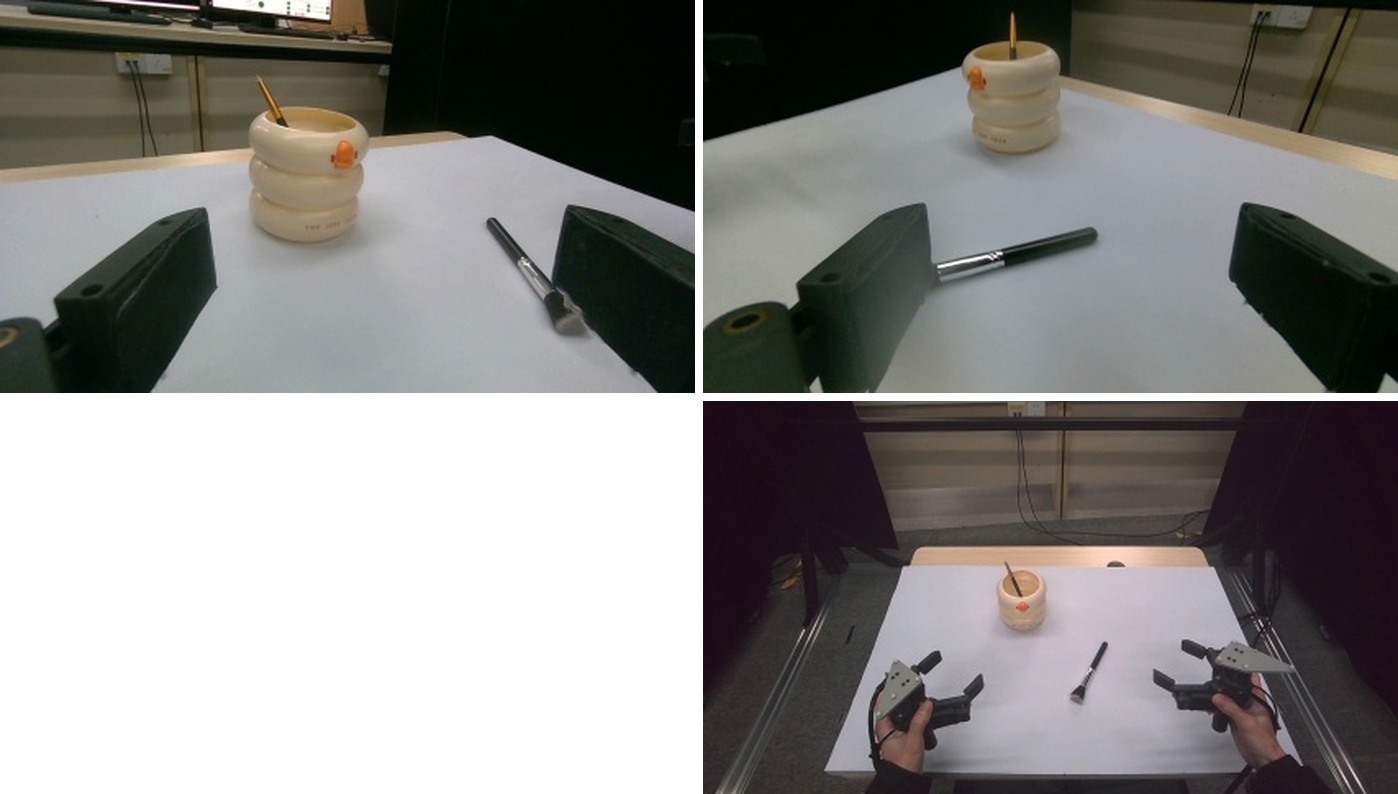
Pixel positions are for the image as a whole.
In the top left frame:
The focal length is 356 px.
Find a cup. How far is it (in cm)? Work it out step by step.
Location: (307, 176)
Edges: (250, 166), (362, 184)
Size in pixels = √((362 − 250)² + (184 − 166)²) = 113 px
Actual size ≈ 9.6 cm
Depth = focal length × actual size / size in pixels = 356 × 9.6 / 113 = 30.2 cm
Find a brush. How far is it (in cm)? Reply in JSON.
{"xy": [523, 266], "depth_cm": 30.4}
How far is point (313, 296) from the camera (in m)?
0.25
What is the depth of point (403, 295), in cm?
26.5
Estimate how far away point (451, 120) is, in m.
1.52
